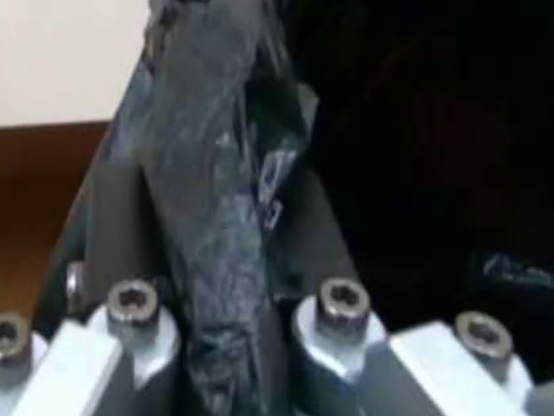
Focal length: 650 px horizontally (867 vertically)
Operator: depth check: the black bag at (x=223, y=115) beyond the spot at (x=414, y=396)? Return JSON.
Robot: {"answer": true}
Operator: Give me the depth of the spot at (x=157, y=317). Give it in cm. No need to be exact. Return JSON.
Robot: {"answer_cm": 9}
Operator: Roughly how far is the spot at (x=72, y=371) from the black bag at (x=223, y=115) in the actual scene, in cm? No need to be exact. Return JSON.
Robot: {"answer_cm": 4}
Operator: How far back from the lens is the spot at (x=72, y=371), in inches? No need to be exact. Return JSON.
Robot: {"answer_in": 3}
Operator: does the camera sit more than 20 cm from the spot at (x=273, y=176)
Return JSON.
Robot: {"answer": false}
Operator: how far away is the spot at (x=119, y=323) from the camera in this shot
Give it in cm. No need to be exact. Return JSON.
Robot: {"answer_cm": 9}
